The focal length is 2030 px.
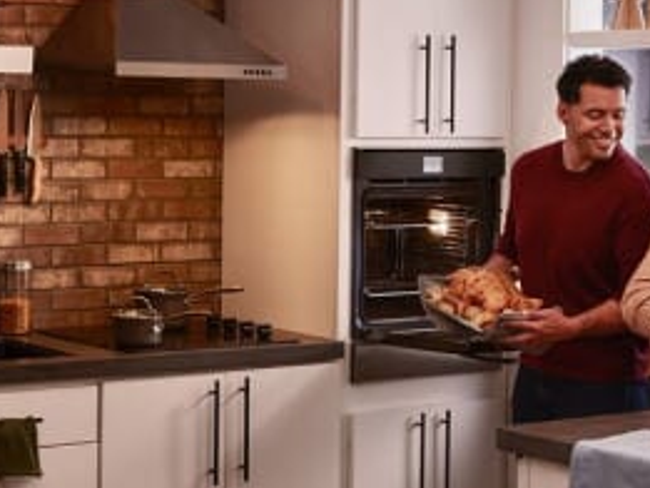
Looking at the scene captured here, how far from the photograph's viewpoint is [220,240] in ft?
22.3

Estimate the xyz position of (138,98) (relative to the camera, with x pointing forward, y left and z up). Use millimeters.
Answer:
(6565, 603, 472)

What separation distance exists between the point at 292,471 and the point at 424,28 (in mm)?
1450

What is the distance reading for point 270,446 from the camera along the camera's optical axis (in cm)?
611

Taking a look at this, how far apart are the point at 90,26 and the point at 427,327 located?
1.44 meters

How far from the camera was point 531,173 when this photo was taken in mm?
6419

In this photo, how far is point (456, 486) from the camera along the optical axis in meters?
6.60

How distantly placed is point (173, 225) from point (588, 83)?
142 cm

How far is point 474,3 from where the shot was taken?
6573 millimetres

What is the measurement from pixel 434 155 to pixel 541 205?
15.9 inches

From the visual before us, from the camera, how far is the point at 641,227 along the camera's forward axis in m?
6.08

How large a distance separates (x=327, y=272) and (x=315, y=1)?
2.76 ft

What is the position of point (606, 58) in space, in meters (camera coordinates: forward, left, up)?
(6.32, -0.85, 0.56)

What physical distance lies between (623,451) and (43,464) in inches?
76.3

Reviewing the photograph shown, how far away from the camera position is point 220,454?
5988mm

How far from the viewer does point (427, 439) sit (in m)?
6.51

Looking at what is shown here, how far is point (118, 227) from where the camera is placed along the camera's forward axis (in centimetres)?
653

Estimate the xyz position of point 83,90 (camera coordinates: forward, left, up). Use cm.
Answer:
(643, 77, 49)
